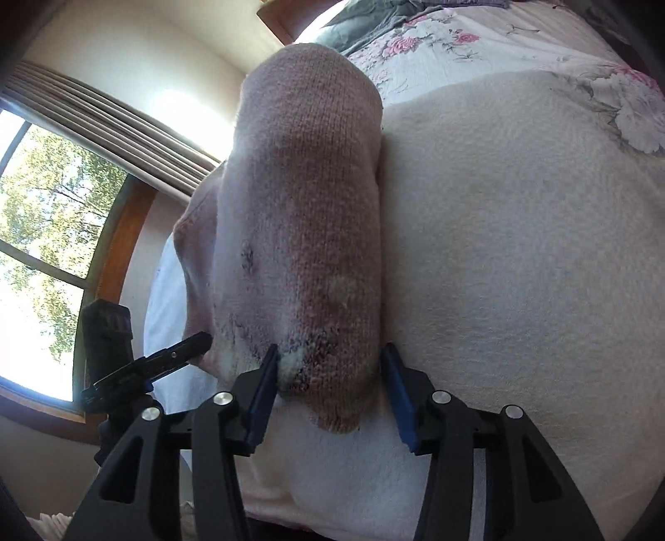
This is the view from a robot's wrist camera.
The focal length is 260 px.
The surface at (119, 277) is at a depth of 92.6 centimeters.
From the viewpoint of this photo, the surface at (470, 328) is 8.9 centimeters away.
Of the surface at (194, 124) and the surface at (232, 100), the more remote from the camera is the surface at (232, 100).
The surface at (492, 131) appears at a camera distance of 11.7 centimeters.
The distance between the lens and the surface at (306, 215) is 9.9 centimeters.
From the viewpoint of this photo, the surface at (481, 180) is 10.7 centimeters away.
